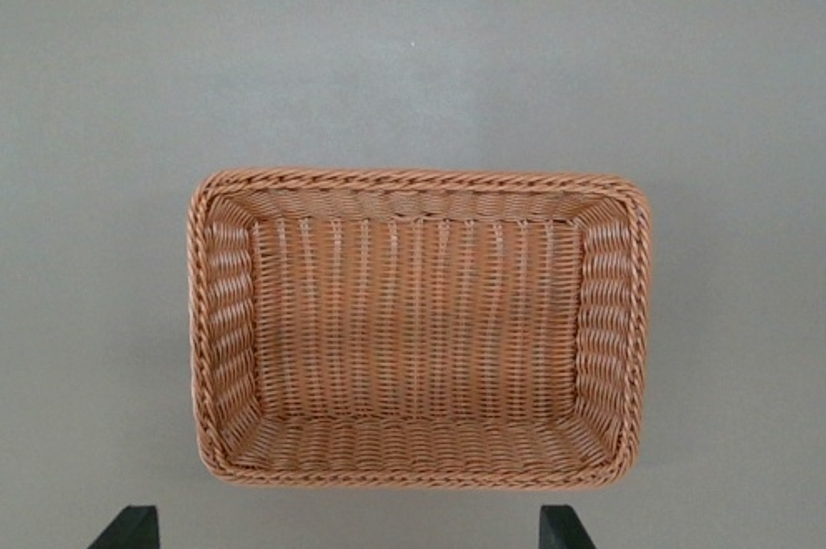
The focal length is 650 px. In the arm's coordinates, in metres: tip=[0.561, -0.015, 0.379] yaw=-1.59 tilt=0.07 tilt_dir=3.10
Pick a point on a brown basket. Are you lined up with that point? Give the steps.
Brown basket: pixel (403, 326)
Where the gripper would land: (380, 278)
Offset right in the image ≈ 0.019 m
Offset up in the image ≈ -0.042 m
Image right, in the arm's axes = (cos(yaw), sin(yaw)) = (cos(-1.59), sin(-1.59)) = (-0.019, -1.000)
Image up, in the arm's axes = (-sin(yaw), cos(yaw)) = (1.000, -0.019)
Move = offset right * image right + offset up * image up = 0.019 * (-0.019, -1.000) + (-0.042) * (1.000, -0.019) = (-0.042, -0.018) m
Goal = tip + move = (0.561, -0.015) + (-0.042, -0.018) = (0.519, -0.033) m
Length of the move = sqrt((-0.042)^2 + (-0.018)^2) = 0.046 m
Lined up (within 0.02 m)? 0.046 >= 0.02, so no
